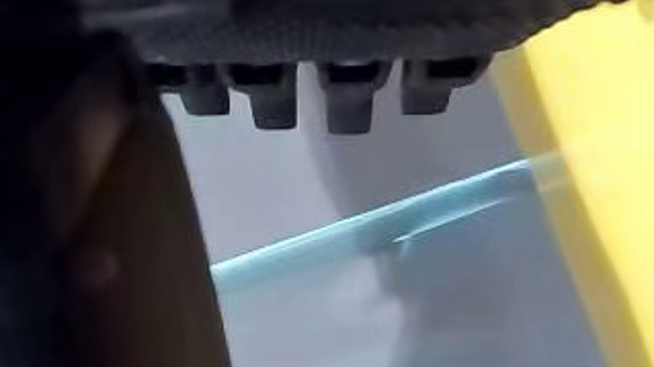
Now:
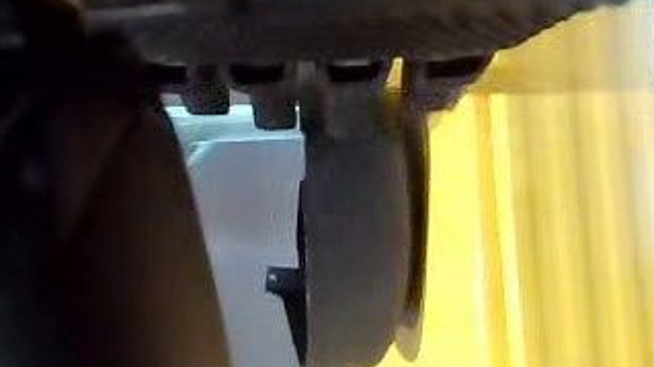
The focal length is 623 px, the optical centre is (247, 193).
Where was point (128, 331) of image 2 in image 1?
on the gripper
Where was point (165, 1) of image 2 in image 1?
on the gripper
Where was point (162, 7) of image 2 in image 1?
on the gripper
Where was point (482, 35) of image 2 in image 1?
on the gripper
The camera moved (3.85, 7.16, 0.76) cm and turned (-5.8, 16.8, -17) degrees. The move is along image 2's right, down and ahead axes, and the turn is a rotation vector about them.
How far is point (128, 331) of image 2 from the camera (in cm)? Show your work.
In image 1: it moves with the camera, so can't triangulate
Estimated depth ≈ 6.4 cm
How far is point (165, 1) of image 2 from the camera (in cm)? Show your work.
In image 1: it moves with the camera, so can't triangulate
Estimated depth ≈ 6.3 cm
